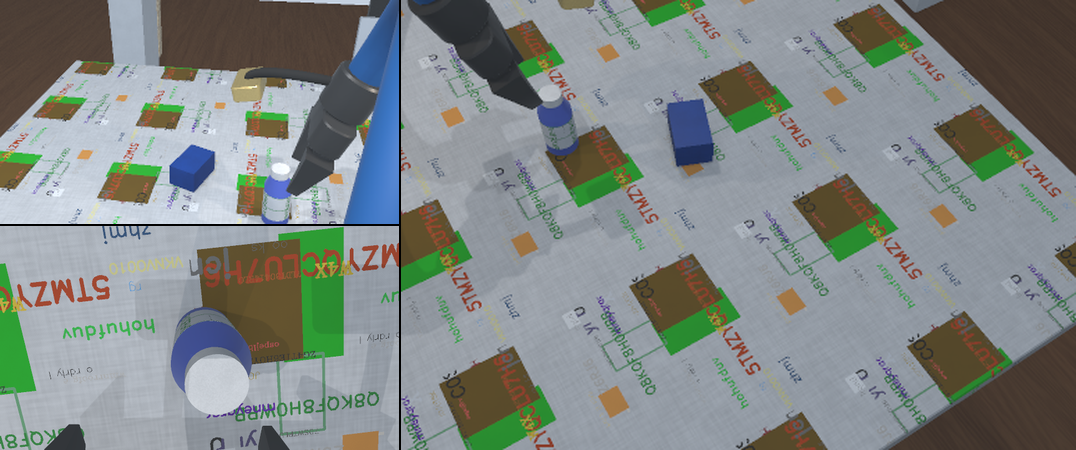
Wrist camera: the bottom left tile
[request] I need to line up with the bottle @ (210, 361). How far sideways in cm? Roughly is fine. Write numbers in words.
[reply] right two centimetres
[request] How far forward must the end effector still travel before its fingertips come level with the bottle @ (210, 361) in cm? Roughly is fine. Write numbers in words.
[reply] two centimetres
